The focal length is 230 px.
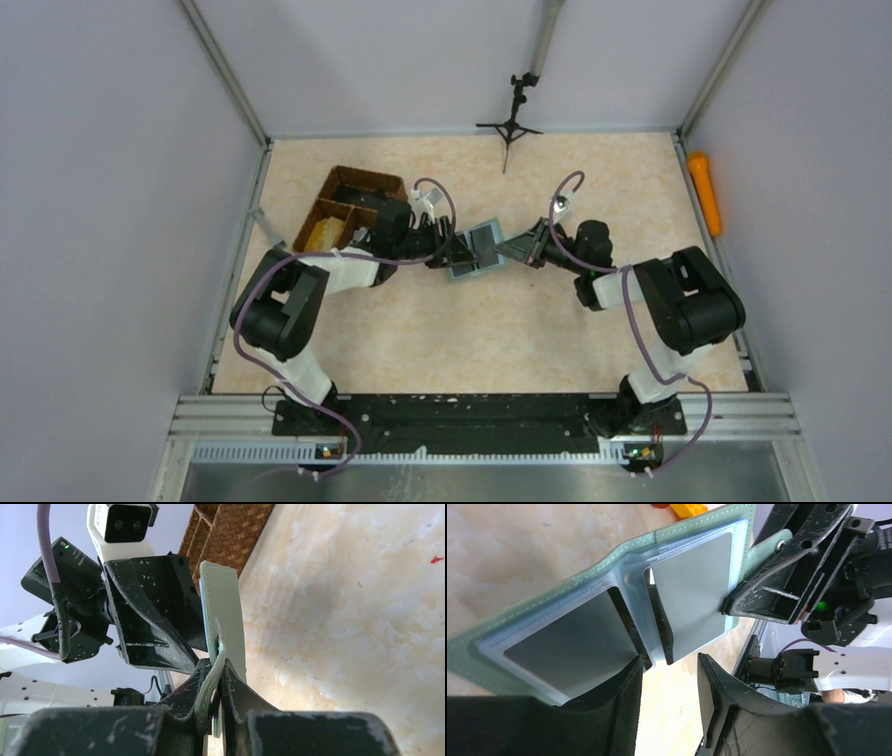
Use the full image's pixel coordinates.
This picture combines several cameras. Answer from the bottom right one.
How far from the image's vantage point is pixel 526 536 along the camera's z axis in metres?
0.159

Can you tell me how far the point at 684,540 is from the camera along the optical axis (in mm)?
107

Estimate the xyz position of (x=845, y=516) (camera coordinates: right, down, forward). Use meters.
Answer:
(0.129, -0.085, 0.168)

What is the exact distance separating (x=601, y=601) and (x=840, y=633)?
30.3cm

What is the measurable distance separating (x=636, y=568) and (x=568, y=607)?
3.4cm

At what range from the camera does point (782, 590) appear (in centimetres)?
18.5

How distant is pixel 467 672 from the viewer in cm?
8.5

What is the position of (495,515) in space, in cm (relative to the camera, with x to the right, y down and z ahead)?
(-11.4, -7.4, 14.4)

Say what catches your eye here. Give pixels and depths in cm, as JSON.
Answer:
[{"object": "card holder", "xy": [627, 583], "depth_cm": 10.5}, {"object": "credit cards", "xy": [689, 593], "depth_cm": 13.0}]

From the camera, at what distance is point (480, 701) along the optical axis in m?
0.034

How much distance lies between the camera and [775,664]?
49.4cm

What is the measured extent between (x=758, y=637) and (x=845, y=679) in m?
0.258

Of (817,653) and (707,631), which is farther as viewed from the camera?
(817,653)

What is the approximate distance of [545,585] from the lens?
0.559 feet

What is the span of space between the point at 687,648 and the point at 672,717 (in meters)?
0.178

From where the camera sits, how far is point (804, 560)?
0.605 ft

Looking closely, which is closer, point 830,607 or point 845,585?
point 845,585

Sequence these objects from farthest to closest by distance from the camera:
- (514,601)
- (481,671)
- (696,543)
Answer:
(514,601)
(696,543)
(481,671)
